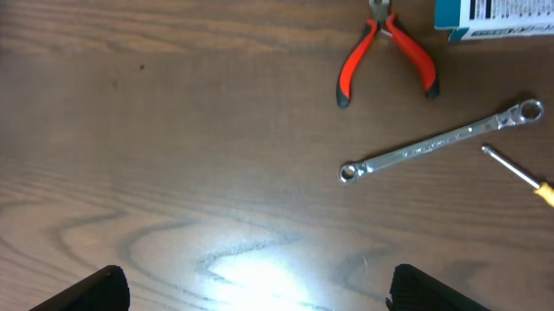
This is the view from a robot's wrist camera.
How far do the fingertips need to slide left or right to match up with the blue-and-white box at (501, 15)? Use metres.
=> Right 0.192 m
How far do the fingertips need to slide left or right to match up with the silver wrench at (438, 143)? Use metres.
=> Right 0.159 m
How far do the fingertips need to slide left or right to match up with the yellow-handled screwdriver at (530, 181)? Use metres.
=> Right 0.226 m
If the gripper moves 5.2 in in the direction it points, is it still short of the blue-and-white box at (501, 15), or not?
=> Yes
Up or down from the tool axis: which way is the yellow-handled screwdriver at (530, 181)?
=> Down
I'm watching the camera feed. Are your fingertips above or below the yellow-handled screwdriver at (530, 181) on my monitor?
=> Below
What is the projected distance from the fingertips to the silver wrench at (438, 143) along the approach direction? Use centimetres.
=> 19.1 cm
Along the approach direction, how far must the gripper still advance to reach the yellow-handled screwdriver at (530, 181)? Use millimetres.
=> 162 mm
